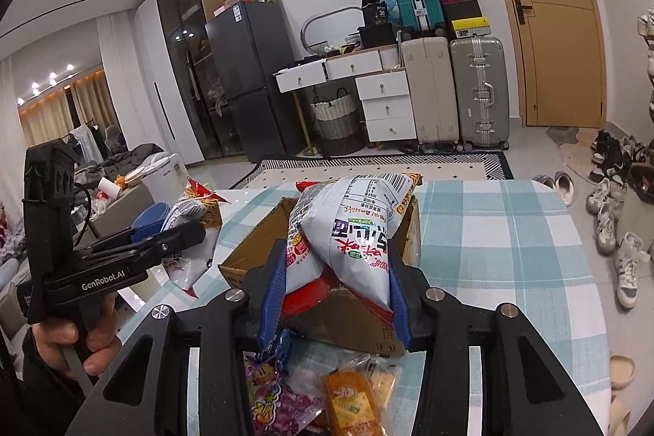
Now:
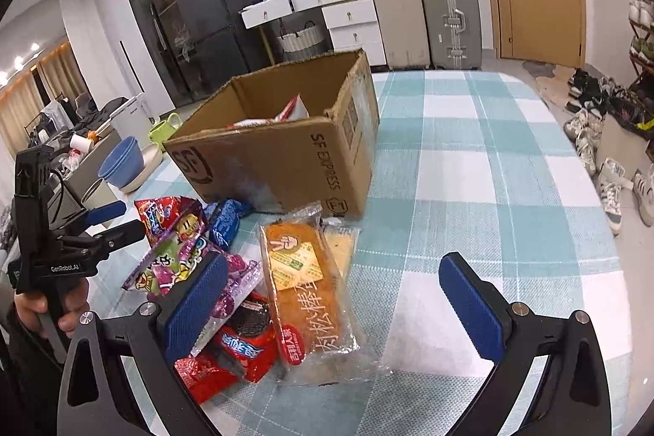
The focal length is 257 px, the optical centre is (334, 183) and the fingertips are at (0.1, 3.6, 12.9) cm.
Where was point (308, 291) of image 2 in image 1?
[363, 428]
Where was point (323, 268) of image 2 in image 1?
[373, 409]
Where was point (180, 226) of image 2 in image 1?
[255, 371]
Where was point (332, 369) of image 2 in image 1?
out of view
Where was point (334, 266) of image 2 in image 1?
[379, 400]
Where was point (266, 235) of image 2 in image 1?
[328, 384]
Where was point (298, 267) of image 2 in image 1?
[355, 411]
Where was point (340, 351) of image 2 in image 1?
out of view
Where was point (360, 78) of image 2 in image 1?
[412, 235]
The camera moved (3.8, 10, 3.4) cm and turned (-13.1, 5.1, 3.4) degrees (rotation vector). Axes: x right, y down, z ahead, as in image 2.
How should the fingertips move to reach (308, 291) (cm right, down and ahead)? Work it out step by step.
In image 1: (363, 428)
Lens distortion: too large to triangulate
Depth by eye: about 15.1 cm
Right of the camera: about -1.6 cm
Down from the camera: about 6.7 cm
Offset = (right, down, depth) - fingertips = (-1.6, 6.7, 15.1) - (0.1, 3.6, 12.9) = (-1.7, 3.1, 2.2) cm
Between the fingers? no
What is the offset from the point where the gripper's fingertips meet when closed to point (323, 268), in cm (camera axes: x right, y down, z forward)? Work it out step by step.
In image 1: (373, 409)
Lens distortion: too large to triangulate
Depth by eye: about 16.5 cm
Right of the camera = (x - centre x) * depth / focal length = (323 - 334) * 16.5 / 257 = -0.7 cm
Down from the camera = (y - centre y) * depth / focal length = (268 - 183) * 16.5 / 257 = 5.5 cm
Offset = (right, down, depth) - fingertips = (-0.7, 5.5, 16.5) - (0.1, 3.6, 12.9) = (-0.8, 1.9, 3.6) cm
Between the fingers? no
